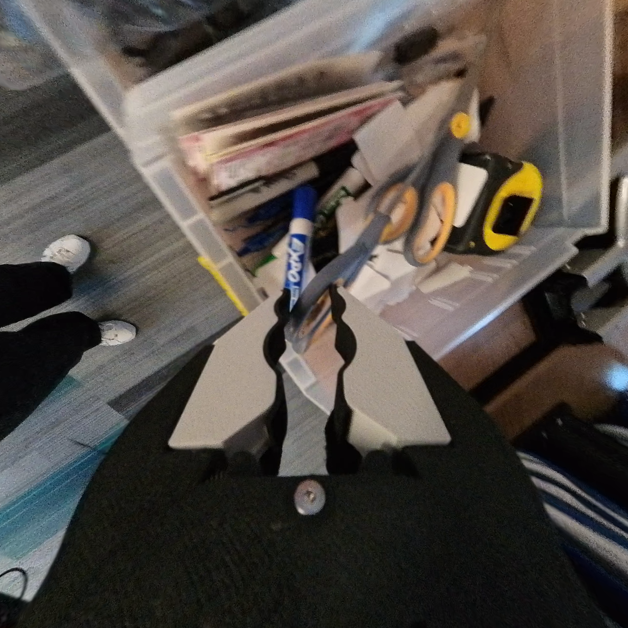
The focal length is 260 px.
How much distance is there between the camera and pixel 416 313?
242 mm

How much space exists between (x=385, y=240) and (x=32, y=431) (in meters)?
1.831

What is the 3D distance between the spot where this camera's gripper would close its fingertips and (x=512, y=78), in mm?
246

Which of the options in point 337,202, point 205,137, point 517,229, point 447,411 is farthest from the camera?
point 517,229

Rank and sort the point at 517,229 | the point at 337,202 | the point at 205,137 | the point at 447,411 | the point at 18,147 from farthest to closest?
the point at 18,147, the point at 517,229, the point at 337,202, the point at 205,137, the point at 447,411

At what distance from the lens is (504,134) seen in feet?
0.782

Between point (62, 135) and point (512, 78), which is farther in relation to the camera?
point (62, 135)

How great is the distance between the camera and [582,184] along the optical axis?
0.711 feet

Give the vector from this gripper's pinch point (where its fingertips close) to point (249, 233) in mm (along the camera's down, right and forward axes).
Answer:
(-54, -52, 67)

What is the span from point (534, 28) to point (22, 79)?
320 millimetres

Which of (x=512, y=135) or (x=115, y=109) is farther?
(x=512, y=135)

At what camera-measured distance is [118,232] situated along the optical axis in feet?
3.699

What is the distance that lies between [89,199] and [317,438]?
1.824 meters

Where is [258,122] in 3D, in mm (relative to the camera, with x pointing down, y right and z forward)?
(-92, -27, 127)

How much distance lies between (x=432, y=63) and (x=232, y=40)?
160mm

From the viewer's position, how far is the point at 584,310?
0.371 m

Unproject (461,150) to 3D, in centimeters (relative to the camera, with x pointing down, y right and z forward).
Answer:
(-13.4, 12.0, 21.5)

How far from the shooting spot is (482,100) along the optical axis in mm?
235

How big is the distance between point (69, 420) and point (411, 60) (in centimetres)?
181.1

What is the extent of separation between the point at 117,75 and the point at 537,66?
11.23 inches

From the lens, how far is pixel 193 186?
16.5 cm

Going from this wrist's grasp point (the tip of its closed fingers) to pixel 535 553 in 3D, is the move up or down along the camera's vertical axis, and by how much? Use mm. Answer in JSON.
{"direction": "down", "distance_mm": 55}

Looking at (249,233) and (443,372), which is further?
(249,233)

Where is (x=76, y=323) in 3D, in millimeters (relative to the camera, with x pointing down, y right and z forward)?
(36, -860, 954)

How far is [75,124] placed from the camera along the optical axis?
98.5 cm

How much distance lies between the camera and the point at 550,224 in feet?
0.824

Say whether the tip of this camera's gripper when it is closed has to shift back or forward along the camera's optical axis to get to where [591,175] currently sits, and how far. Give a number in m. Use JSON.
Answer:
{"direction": "forward", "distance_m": 0.056}
